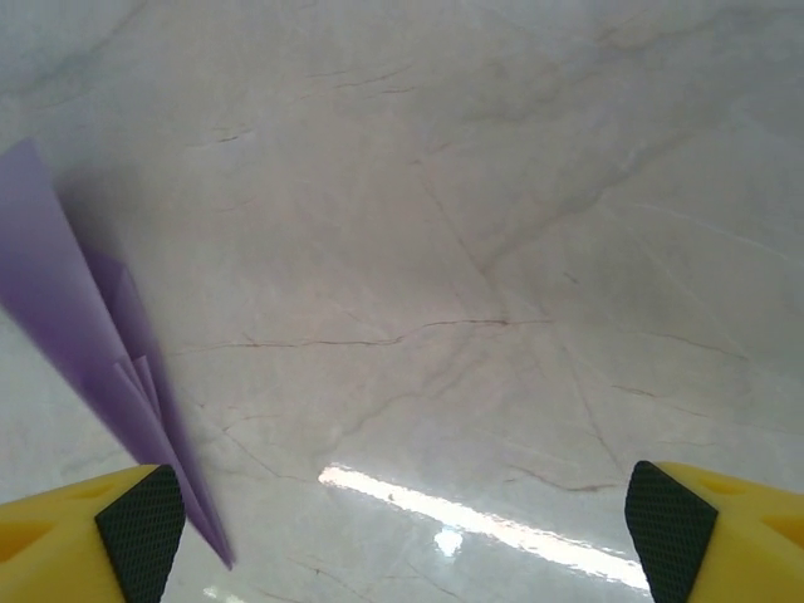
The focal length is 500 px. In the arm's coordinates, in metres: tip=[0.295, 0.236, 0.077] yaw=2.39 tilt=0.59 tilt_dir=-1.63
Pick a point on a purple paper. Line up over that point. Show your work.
Purple paper: at (84, 320)
Spot straight below the gripper: (487, 412)
Error right in the image ≈ -0.181 m
Error up in the image ≈ 0.027 m
Image right, in the arm's axes = (cos(yaw), sin(yaw)) = (cos(2.39), sin(2.39)) = (-0.731, 0.683)
Image up, in the arm's axes = (-sin(yaw), cos(yaw)) = (-0.683, -0.731)
Move = error right × image right + error up × image up = -0.181 × (-0.731, 0.683) + 0.027 × (-0.683, -0.731) = (0.114, -0.143) m
New position = tip + move = (0.295, 0.236) + (0.114, -0.143) = (0.409, 0.093) m
Distance to move = √(0.114² + (-0.143)²) = 0.183 m
Lined up before the move (within 0.02 m)? 0.183 ≥ 0.02, so no
